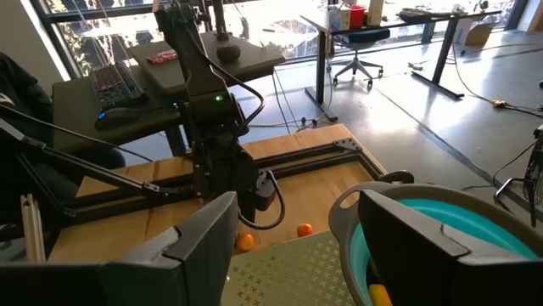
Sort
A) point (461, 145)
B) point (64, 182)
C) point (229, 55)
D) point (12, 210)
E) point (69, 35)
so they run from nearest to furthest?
point (12, 210) → point (64, 182) → point (229, 55) → point (461, 145) → point (69, 35)

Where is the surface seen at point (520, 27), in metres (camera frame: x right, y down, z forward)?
(3.912, -2.009, 4.366)

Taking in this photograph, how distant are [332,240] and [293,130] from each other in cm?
211.1

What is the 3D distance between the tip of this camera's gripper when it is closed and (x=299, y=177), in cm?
58.8

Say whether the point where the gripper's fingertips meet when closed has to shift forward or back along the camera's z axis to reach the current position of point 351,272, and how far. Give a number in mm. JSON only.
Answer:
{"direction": "forward", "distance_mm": 133}

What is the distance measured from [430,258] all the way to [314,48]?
3.84 m

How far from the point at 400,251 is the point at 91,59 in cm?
390.9

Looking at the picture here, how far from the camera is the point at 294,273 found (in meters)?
0.32

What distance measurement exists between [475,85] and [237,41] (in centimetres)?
294.0

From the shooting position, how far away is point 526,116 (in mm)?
2414

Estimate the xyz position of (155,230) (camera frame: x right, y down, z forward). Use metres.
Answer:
(-0.257, 0.165, 0.579)

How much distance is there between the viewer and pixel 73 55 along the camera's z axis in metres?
3.06

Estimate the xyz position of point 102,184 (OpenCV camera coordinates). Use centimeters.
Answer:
(-44.2, 8.1, 68.8)

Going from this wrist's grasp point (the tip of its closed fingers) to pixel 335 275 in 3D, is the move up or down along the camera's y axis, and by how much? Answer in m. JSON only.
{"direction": "down", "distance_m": 0.124}

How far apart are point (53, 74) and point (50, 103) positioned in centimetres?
234.7

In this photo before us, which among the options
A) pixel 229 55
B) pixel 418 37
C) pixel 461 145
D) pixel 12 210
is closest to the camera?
pixel 12 210

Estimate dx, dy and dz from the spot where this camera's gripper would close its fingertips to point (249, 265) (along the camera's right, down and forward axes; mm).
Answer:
(-44, 120, 227)

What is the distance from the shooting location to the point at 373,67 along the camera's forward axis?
3465mm

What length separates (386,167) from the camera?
1988 mm

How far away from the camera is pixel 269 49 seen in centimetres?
108.0

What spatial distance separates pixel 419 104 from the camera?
2.72 metres

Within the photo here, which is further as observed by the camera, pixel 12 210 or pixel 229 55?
pixel 229 55

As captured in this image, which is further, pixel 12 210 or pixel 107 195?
pixel 107 195

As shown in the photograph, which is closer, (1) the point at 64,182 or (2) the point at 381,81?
(1) the point at 64,182

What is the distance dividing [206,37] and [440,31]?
13.022 ft

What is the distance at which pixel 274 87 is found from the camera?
10.369ft

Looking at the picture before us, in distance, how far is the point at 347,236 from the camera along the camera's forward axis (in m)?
0.27
